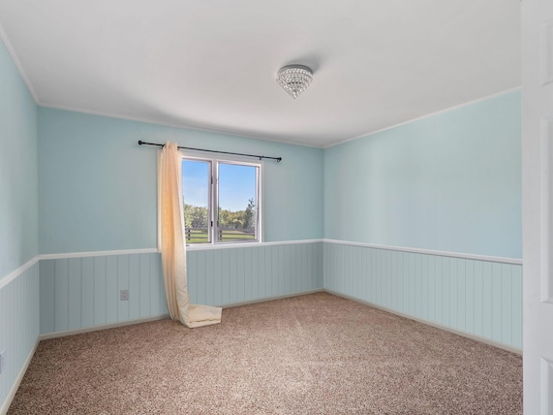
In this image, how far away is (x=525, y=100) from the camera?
1.10 m

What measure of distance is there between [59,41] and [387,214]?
12.2 feet

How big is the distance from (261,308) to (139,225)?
186 centimetres

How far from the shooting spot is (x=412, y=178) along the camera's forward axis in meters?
3.80

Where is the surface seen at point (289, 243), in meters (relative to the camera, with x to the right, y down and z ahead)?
(0.19, 0.55, 4.76)

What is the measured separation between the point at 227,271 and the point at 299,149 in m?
2.18

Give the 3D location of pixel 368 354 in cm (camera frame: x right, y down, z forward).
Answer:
(81, 130, 281)

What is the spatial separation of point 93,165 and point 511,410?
4.14 metres

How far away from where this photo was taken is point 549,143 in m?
1.02

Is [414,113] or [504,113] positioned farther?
[414,113]

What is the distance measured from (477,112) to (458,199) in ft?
2.83

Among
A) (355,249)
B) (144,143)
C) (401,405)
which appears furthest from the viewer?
(355,249)

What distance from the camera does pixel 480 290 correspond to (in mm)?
3087

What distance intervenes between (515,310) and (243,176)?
3.38 metres

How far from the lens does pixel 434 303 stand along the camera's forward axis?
3.50 m

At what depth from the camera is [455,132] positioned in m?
3.31

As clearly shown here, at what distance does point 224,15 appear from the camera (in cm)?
178

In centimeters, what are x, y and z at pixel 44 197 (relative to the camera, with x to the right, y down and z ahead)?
(-236, -10, 314)

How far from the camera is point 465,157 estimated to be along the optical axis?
325cm

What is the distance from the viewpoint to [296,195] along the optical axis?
4.91 metres

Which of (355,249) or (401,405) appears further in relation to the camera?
(355,249)

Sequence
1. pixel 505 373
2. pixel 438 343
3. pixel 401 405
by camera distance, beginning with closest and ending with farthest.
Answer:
1. pixel 401 405
2. pixel 505 373
3. pixel 438 343

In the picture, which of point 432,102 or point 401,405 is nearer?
point 401,405
